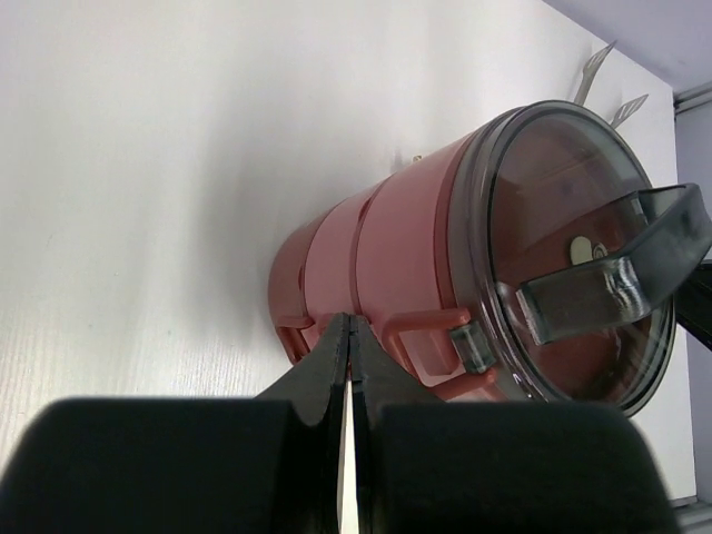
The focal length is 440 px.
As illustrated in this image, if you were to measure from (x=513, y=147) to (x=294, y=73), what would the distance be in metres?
0.288

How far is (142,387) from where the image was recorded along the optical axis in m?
0.315

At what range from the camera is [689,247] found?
0.177 meters

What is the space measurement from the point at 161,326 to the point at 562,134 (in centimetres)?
29.3

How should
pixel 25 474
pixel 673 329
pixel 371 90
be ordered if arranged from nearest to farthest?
pixel 25 474 < pixel 673 329 < pixel 371 90

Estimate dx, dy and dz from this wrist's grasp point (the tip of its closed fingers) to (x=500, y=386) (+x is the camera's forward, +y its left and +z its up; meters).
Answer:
(0.014, -0.056, -0.024)

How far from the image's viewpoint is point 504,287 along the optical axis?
161mm

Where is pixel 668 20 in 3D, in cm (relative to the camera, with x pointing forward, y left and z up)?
(65.5, -47.3, 38.2)

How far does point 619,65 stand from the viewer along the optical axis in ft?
2.294

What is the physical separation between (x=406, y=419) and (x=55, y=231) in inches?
13.49

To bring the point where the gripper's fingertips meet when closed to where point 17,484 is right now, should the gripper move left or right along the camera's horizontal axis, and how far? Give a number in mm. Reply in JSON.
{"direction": "left", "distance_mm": 22}

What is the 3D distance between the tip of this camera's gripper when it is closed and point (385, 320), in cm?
4.8

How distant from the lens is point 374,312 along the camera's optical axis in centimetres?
20.5

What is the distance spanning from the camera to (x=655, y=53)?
723mm

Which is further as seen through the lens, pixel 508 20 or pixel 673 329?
pixel 508 20

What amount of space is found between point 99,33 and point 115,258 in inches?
6.82

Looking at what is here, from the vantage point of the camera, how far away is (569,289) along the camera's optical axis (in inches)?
6.01

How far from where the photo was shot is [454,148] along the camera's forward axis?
18.9cm

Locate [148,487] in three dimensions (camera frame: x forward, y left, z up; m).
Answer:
(0.030, 0.015, -0.015)

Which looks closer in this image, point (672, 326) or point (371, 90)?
point (672, 326)

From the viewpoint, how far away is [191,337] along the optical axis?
13.20 inches

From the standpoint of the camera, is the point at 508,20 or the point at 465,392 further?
the point at 508,20

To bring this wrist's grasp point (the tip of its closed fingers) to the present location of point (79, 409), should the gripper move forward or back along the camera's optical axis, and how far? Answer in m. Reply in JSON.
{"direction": "back", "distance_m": 0.115}

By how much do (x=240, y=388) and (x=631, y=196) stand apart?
0.298 meters

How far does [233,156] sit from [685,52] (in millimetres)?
791

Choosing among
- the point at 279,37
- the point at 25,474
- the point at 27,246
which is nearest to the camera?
the point at 25,474

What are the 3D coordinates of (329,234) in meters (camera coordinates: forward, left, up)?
(0.260, 0.017, 0.022)
